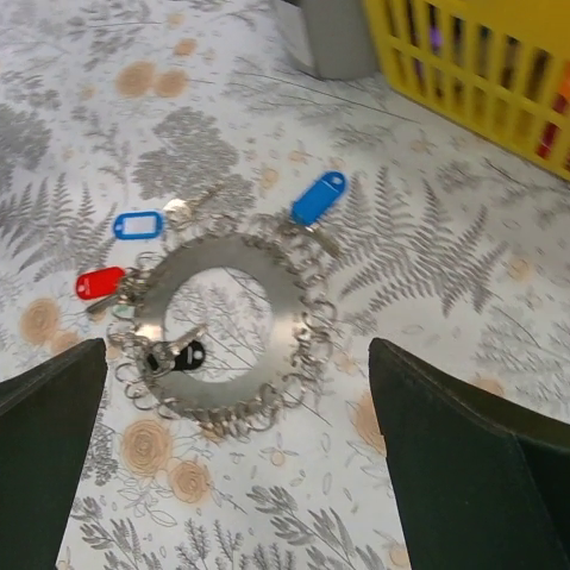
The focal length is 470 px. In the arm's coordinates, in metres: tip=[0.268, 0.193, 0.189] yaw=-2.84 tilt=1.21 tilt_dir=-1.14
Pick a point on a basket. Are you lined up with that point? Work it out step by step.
Basket: at (522, 70)
Going straight down, the gripper lands at: (322, 397)
Offset right in the picture ≈ 0.123 m
Offset up in the picture ≈ 0.146 m
Picture right, in the arm's axes = (cos(yaw), sin(yaw)) = (cos(-2.84), sin(-2.84)) = (-0.955, -0.297)
Picture up, in the arm's axes = (-sin(yaw), cos(yaw)) = (0.297, -0.955)
Move = offset right · picture right + offset up · picture up = 0.123 · (-0.955, -0.297) + 0.146 · (0.297, -0.955) = (-0.074, -0.176) m
Target = tip + move = (0.268, 0.193) + (-0.074, -0.176) = (0.194, 0.017) m
Length of the move = √((-0.074)² + (-0.176)²) = 0.191 m
Lined up (within 0.02 m)? 0.191 ≥ 0.02, so no
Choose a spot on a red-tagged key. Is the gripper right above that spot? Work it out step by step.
Red-tagged key: at (100, 283)
Going straight down, the gripper lands at: (322, 397)
Offset right in the picture ≈ -0.177 m
Offset up in the picture ≈ 0.096 m
Picture right, in the arm's axes = (cos(yaw), sin(yaw)) = (cos(-2.84), sin(-2.84)) = (-0.955, -0.297)
Picture up, in the arm's axes = (-sin(yaw), cos(yaw)) = (0.297, -0.955)
Move = offset right · picture right + offset up · picture up = -0.177 · (-0.955, -0.297) + 0.096 · (0.297, -0.955) = (0.198, -0.039) m
Target = tip + move = (0.268, 0.193) + (0.198, -0.039) = (0.466, 0.154) m
Length of the move = √(0.198² + (-0.039)²) = 0.202 m
Lined up (within 0.02 m)? 0.202 ≥ 0.02, so no
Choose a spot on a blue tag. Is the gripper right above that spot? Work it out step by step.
Blue tag: at (330, 186)
Going straight down, the gripper lands at: (322, 397)
Offset right in the picture ≈ 0.015 m
Offset up in the picture ≈ 0.150 m
Picture right, in the arm's axes = (cos(yaw), sin(yaw)) = (cos(-2.84), sin(-2.84)) = (-0.955, -0.297)
Picture up, in the arm's axes = (-sin(yaw), cos(yaw)) = (0.297, -0.955)
Move = offset right · picture right + offset up · picture up = 0.015 · (-0.955, -0.297) + 0.150 · (0.297, -0.955) = (0.030, -0.148) m
Target = tip + move = (0.268, 0.193) + (0.030, -0.148) = (0.298, 0.045) m
Length of the move = √(0.030² + (-0.148)²) = 0.151 m
Lined up (within 0.02 m)? 0.151 ≥ 0.02, so no
